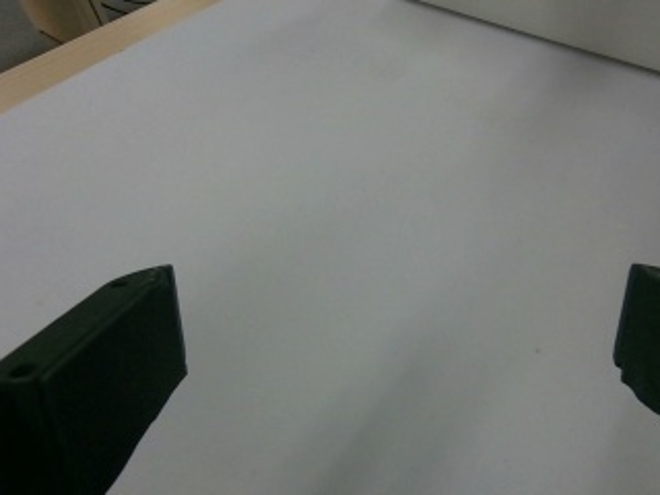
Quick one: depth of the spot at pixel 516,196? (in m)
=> 0.234
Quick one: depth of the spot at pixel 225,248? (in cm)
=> 22.7
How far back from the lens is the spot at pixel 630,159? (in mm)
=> 243
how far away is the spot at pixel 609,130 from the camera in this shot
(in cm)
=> 26.0
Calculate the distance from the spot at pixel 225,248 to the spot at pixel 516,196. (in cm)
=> 15.5
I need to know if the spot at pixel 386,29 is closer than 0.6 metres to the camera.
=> Yep.
